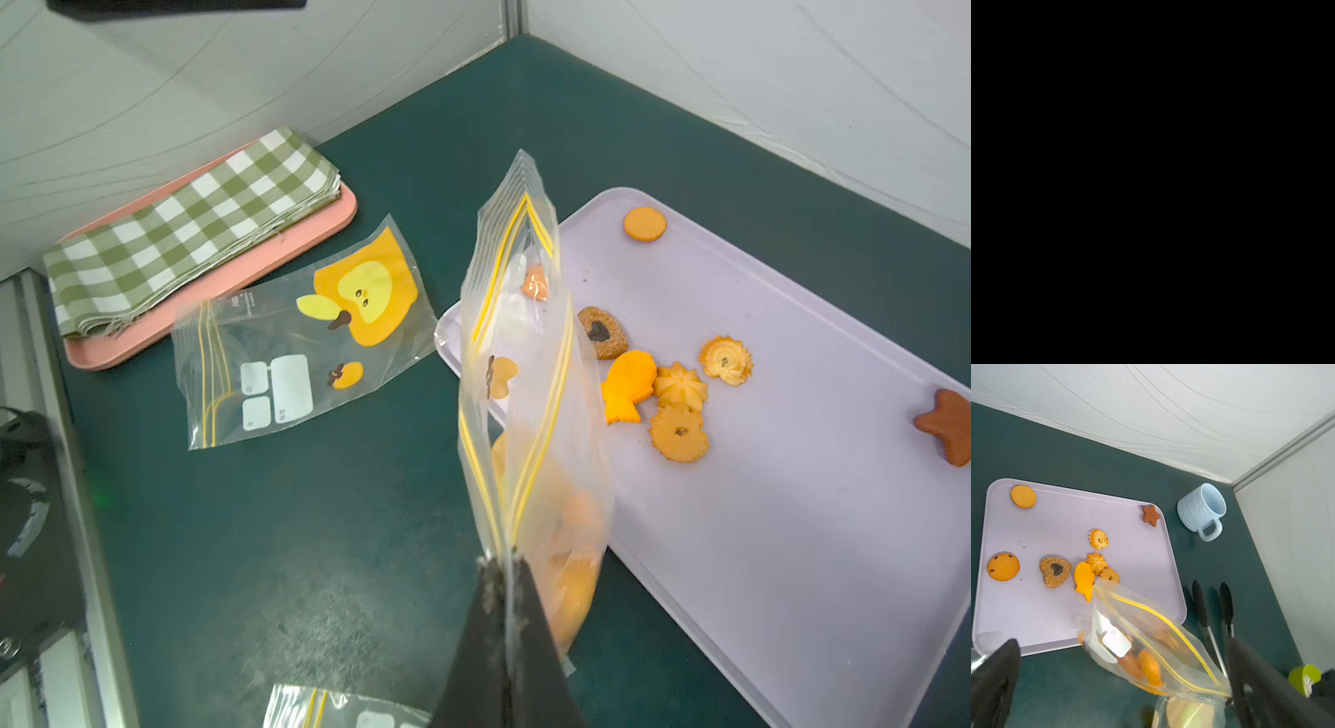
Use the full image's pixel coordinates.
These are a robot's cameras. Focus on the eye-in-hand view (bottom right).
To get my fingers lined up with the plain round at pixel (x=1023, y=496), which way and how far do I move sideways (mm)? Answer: 175 mm to the left, approximately.
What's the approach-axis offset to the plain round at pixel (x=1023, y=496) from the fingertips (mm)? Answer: 306 mm from the fingertips.
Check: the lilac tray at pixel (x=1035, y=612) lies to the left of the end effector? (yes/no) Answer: Yes.
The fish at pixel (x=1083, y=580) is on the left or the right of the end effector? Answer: Left, no doubt.
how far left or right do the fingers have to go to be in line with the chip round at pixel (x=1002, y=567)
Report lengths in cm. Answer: 17.8 cm to the left to line up with the chip round at pixel (x=1002, y=567).
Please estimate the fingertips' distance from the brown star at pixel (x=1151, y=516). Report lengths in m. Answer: The fingertips are 0.432 m from the brown star at pixel (x=1151, y=516).
